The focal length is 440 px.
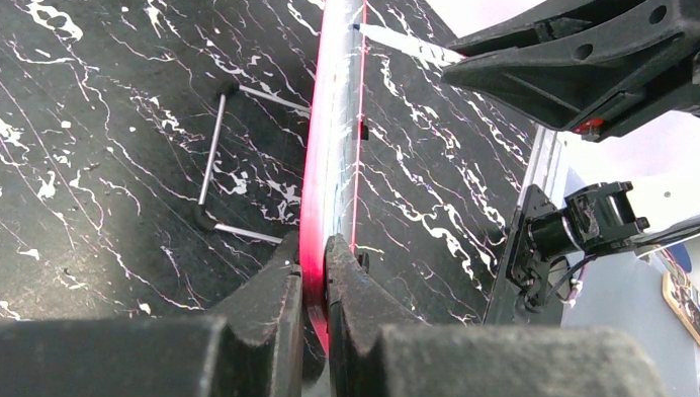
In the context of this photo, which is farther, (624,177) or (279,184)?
(624,177)

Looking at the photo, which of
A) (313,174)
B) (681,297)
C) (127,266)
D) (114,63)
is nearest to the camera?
(313,174)

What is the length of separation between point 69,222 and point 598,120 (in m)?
0.348

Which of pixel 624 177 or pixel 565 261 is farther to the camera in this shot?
pixel 624 177

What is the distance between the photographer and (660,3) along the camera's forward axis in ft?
0.613

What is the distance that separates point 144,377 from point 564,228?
0.647 m

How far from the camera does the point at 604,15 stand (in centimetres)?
22.6

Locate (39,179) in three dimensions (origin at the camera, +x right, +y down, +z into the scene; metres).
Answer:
(-0.221, -0.013, 0.294)

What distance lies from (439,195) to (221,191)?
0.295 meters

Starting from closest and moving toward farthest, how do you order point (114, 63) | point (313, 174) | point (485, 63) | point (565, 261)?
point (313, 174), point (485, 63), point (114, 63), point (565, 261)

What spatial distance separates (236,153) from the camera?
40.3 centimetres

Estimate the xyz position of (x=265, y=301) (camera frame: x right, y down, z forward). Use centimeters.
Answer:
(-1.7, 2.0, 8.5)

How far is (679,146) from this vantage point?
77.6cm

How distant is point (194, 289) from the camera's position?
1.101 ft

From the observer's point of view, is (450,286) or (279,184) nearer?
(279,184)

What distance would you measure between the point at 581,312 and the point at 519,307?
0.518 feet

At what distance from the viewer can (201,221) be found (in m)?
0.358

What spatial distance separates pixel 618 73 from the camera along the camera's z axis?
0.218 metres

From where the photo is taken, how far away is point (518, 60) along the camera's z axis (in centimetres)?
23.6

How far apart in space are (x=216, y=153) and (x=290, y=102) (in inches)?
4.51

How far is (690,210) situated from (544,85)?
1.210 ft

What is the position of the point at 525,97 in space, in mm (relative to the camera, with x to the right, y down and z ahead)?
(105, -60, 267)

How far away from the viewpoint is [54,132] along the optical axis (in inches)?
12.23
